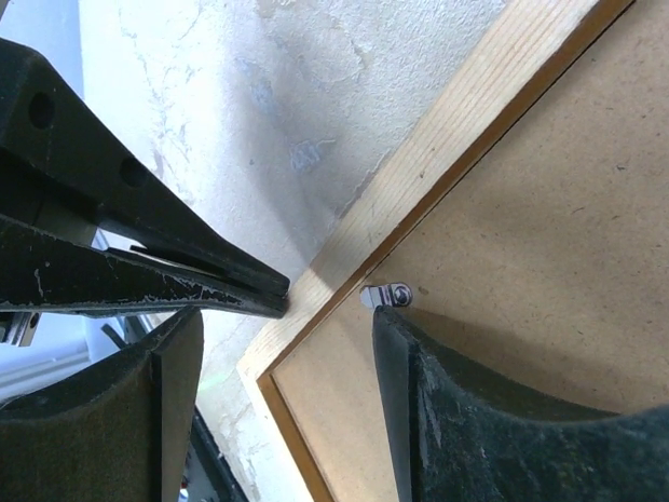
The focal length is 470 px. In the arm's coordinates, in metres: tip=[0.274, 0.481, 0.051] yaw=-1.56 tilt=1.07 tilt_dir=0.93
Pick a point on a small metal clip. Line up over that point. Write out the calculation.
Small metal clip: at (391, 294)
Spot straight below the gripper: (334, 301)
Gap right in the picture ~ 0.018 m
Gap up in the picture ~ 0.007 m
Picture right, in the arm's axes = (cos(yaw), sin(yaw)) = (cos(-1.56), sin(-1.56)) = (0.011, -1.000)
Picture up, in the arm's axes = (-sin(yaw), cos(yaw)) = (1.000, 0.011)
Move = gap right * picture right + gap up * picture up = 0.018 * (0.011, -1.000) + 0.007 * (1.000, 0.011) = (0.007, -0.018) m
Target = tip + move = (0.274, 0.481) + (0.007, -0.018) = (0.281, 0.463) m
Length of the move = sqrt(0.007**2 + (-0.018)**2) = 0.019 m
Already lined up (within 0.02 m)? 0.019 < 0.02, so yes
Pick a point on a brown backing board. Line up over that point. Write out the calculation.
Brown backing board: at (569, 263)
Spot straight below the gripper: (334, 301)
Gap right in the picture ~ 0.067 m
Gap up in the picture ~ 0.030 m
Picture right, in the arm's axes = (cos(yaw), sin(yaw)) = (cos(-1.56), sin(-1.56)) = (0.011, -1.000)
Picture up, in the arm's axes = (-sin(yaw), cos(yaw)) = (1.000, 0.011)
Move = gap right * picture right + gap up * picture up = 0.067 * (0.011, -1.000) + 0.030 * (1.000, 0.011) = (0.031, -0.067) m
Target = tip + move = (0.274, 0.481) + (0.031, -0.067) = (0.305, 0.414) m
Length of the move = sqrt(0.031**2 + (-0.067)**2) = 0.074 m
Already lined up (within 0.02 m)? 0.074 >= 0.02, so no
